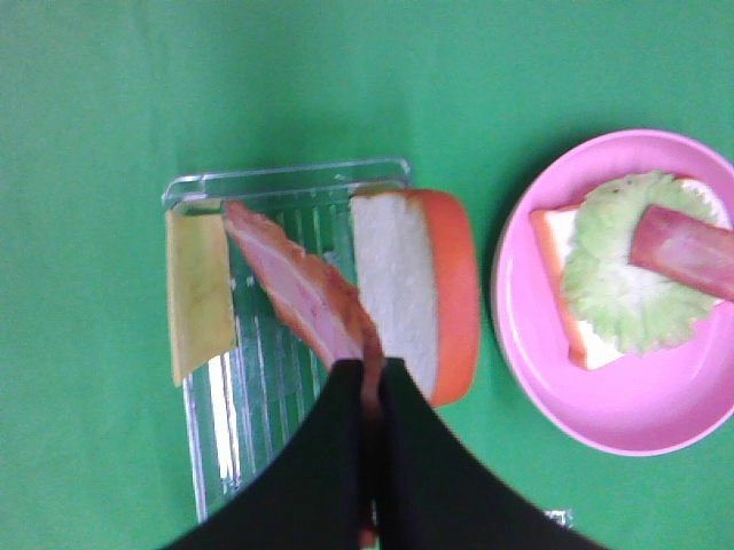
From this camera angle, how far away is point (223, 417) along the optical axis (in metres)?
0.347

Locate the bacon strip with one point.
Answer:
(299,292)

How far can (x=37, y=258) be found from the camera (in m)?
0.326

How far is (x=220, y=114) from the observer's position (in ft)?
1.134

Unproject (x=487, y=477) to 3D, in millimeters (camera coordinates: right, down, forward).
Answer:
(16, 30, 75)

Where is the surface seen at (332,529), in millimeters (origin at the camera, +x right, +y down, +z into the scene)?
(-4, 30, 62)

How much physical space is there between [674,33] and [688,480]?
1.054 ft

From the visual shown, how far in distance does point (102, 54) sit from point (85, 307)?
147mm

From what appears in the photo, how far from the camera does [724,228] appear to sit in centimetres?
38.3

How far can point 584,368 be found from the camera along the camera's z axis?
14.74 inches

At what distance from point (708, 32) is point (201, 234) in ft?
1.261

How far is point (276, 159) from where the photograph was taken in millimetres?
353

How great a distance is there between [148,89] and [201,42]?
4.2 cm

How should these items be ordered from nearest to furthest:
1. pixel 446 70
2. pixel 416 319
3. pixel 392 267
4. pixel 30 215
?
pixel 416 319 < pixel 392 267 < pixel 30 215 < pixel 446 70

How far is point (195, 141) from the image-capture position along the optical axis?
34.3cm

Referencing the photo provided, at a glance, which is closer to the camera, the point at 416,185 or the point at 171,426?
the point at 171,426

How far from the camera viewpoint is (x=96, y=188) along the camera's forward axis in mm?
332

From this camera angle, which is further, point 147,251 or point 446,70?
point 446,70
